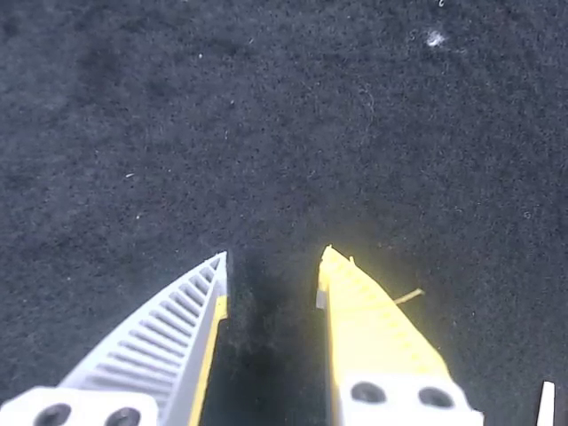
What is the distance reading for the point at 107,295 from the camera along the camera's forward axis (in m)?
0.138

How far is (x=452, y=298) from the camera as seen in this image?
0.564 ft

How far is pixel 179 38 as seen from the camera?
0.145 metres

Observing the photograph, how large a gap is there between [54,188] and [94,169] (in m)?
0.014

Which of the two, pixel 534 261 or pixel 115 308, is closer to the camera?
pixel 115 308

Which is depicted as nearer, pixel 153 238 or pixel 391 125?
pixel 153 238

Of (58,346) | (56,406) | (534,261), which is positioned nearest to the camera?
(56,406)

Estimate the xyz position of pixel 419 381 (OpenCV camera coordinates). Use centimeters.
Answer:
(2.6, 3.2, 7.7)

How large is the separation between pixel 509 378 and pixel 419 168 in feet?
0.335

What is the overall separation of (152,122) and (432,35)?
0.399 feet

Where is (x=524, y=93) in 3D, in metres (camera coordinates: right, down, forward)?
(0.110, -0.054, 0.182)

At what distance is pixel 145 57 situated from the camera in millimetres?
142

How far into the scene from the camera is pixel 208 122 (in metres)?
0.147

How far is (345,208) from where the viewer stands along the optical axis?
0.161 meters

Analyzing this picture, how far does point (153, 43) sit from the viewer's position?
0.469 feet

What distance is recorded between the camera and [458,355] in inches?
6.77

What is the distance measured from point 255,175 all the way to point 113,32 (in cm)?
6.9

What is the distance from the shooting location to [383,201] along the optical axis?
165 millimetres

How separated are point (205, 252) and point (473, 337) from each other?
4.75 inches

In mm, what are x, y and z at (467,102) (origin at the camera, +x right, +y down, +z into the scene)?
(80, -48, 175)

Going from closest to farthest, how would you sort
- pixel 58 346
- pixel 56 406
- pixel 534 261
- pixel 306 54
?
pixel 56 406 → pixel 58 346 → pixel 306 54 → pixel 534 261

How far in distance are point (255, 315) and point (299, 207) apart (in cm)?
4.4

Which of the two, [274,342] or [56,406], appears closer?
[56,406]
